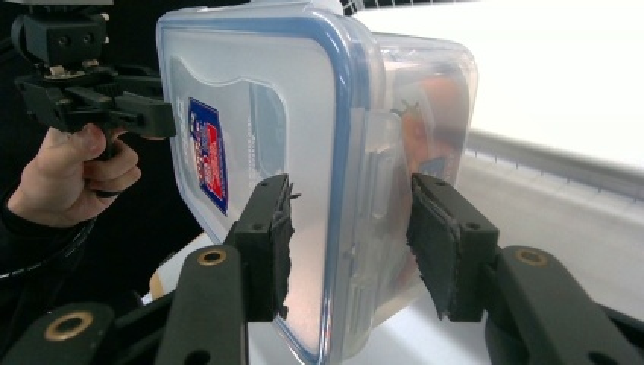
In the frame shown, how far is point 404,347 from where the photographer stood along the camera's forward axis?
29.7cm

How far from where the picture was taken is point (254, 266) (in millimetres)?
72

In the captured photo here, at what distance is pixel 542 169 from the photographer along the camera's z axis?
357 millimetres

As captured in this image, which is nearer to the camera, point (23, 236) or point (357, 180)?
point (357, 180)

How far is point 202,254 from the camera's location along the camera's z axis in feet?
0.223

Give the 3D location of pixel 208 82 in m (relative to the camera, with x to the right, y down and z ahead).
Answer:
(-0.063, -0.055, 0.184)

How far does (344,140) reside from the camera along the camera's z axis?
0.279ft

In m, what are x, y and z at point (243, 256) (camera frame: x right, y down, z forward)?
(-0.017, 0.016, 0.072)

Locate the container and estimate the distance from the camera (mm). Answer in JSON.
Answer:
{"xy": [304, 114], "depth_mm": 98}

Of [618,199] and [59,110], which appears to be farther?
[618,199]

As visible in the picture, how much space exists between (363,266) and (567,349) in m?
0.057

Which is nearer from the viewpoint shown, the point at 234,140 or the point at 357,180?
the point at 357,180

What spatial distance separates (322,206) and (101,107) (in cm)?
19.7

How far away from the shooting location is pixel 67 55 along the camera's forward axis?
0.820 ft

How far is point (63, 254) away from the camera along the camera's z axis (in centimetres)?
35.3

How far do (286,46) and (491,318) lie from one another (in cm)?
8.7

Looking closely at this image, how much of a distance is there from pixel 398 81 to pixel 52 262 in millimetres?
421

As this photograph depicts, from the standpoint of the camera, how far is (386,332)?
31.2cm
